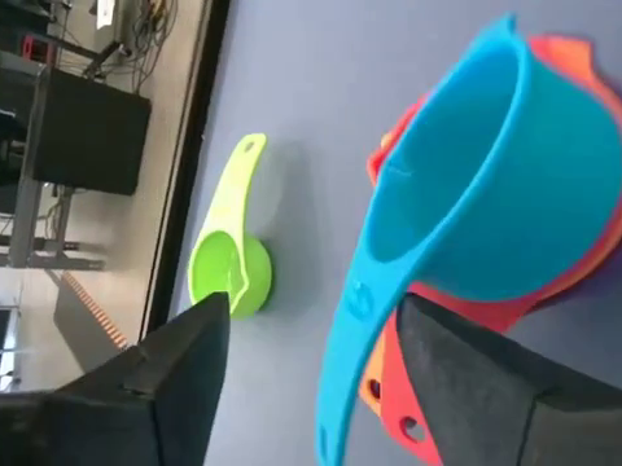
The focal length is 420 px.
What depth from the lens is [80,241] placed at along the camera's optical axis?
125.30 inches

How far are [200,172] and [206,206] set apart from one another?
0.121 feet

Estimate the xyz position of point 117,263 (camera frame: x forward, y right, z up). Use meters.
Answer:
(2.641, -1.269, -0.199)

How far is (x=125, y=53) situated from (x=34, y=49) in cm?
69.9

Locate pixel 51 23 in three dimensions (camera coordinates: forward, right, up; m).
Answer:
(3.274, -2.143, 1.728)

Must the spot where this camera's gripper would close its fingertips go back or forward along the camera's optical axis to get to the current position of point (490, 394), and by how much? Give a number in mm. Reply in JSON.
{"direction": "back", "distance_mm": 40}

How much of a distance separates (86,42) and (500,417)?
387.2 cm

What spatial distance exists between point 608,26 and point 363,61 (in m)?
0.121

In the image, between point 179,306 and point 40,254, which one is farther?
point 40,254

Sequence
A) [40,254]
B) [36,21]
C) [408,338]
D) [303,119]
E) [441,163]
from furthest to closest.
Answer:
[36,21] → [40,254] → [303,119] → [441,163] → [408,338]

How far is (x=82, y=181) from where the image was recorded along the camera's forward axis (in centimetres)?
239.3

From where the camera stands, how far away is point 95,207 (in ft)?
10.043

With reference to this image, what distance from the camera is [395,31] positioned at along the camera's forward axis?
0.243 meters

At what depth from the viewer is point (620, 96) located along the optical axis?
0.551 ft

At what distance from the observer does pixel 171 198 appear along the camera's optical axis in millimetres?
376

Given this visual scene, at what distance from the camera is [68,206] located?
2.811m

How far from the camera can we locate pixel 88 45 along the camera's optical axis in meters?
3.100

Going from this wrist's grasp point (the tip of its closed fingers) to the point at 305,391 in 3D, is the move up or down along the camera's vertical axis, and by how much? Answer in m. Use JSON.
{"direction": "down", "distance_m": 0.078}

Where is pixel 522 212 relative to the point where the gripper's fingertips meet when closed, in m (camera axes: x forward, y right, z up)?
(0.000, 0.052, 0.025)

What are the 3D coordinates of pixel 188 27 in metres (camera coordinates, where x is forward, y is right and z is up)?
(2.312, -0.693, 1.158)

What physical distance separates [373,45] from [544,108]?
168 millimetres

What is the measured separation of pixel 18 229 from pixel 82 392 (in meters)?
2.927

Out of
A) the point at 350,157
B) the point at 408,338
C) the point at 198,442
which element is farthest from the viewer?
the point at 350,157

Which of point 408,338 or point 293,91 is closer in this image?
point 408,338

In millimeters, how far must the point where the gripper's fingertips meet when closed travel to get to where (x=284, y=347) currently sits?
175

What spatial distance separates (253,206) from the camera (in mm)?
314

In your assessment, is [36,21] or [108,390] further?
[36,21]
